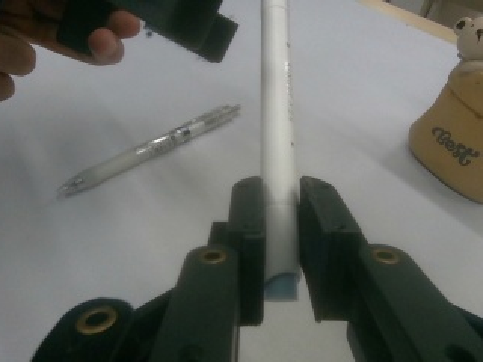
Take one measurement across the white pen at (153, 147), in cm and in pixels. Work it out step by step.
True size ~ 14.6 cm
Opposite edges: (59, 192), (239, 107)
Size in the image = sqrt((239 - 59)**2 + (192 - 107)**2) = 199 px
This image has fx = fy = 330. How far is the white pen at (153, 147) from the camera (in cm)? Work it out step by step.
Distance = focal length * true size / size in the image = 330 * 14.6 / 199 = 24.2 cm
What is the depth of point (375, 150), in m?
0.255
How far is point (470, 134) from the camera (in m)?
0.200
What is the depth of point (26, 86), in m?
0.288
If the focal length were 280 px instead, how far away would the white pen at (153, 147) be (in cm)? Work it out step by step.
Distance = focal length * true size / size in the image = 280 * 14.6 / 199 = 20.5 cm
